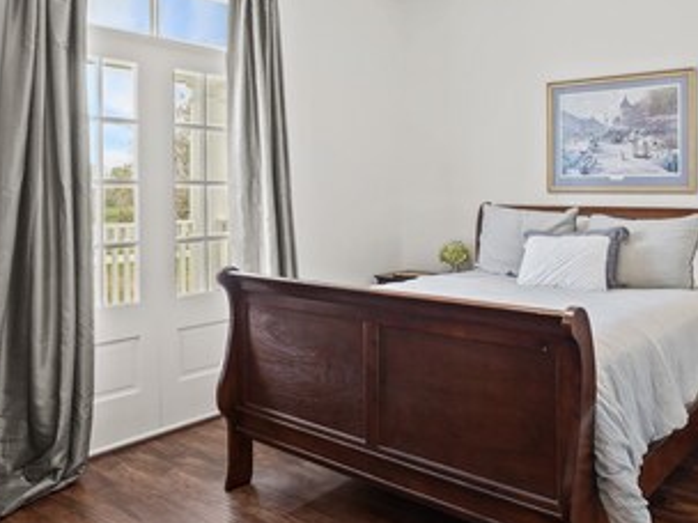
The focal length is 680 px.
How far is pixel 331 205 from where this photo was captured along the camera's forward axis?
456cm

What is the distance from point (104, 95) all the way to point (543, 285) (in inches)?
95.8

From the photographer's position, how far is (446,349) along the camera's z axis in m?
2.32

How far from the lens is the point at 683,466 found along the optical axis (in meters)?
3.20

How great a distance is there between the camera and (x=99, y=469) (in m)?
3.34

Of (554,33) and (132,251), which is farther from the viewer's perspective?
(554,33)

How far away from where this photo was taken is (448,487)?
92.2 inches

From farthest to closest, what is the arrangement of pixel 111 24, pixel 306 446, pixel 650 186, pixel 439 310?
pixel 650 186
pixel 111 24
pixel 306 446
pixel 439 310

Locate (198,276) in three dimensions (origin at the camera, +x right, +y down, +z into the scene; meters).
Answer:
(-0.84, 0.07, 3.87)

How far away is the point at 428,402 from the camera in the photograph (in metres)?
2.39

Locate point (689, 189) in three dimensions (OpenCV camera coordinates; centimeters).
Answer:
(195, -42, 382)

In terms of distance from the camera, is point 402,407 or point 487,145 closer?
point 402,407

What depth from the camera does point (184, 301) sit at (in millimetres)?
3799

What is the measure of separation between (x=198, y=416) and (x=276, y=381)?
47.2 inches

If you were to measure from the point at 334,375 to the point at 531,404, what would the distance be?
2.82 ft

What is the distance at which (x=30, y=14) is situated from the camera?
9.54 ft

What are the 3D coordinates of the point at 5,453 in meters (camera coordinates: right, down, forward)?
(-1.44, 0.80, 2.99)

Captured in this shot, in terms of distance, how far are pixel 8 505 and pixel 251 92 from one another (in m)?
2.31

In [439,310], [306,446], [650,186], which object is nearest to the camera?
[439,310]

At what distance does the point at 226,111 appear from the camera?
3.89 metres

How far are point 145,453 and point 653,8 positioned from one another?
147 inches

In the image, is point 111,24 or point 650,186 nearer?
point 111,24

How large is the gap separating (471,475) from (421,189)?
3.04 metres
